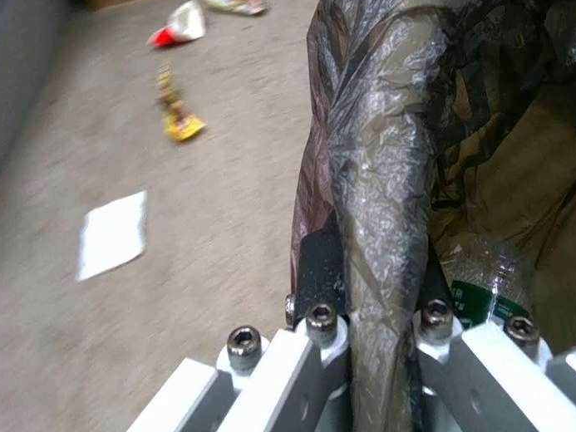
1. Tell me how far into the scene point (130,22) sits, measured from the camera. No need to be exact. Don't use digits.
Forty-seven inches.
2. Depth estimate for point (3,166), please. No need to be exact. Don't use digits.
Thirty-six inches.
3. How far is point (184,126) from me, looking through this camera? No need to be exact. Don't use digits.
Thirty-three inches.
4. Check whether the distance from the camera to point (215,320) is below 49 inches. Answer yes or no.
Yes.
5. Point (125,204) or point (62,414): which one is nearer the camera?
Point (62,414).
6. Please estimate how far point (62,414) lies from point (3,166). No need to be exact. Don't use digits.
Twenty-two inches.
